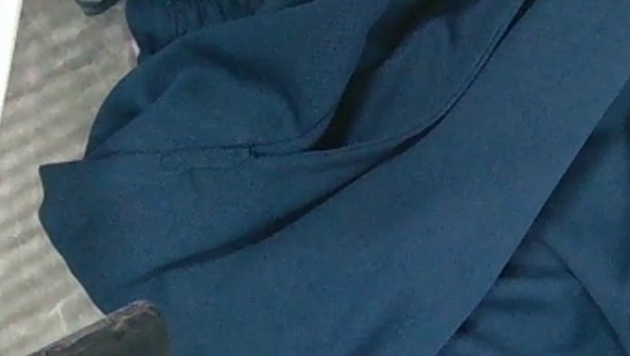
Please tell me the depth of the navy shorts seen at (461, 151) as seen from the camera.
a: 564 mm
b: 260 mm
c: 2648 mm
d: 1222 mm
b
Please identify which of the spot at (461, 224) and the spot at (41, 290) is nearest the camera.
a: the spot at (41, 290)
b: the spot at (461, 224)
b
I want to know how far the navy shorts seen at (461, 151) is from the spot at (342, 103).
a: 42 mm
b: 91 mm
a
Determine the distance from the spot at (41, 290) to the spot at (173, 125).
a: 105 mm
b: 206 mm
a
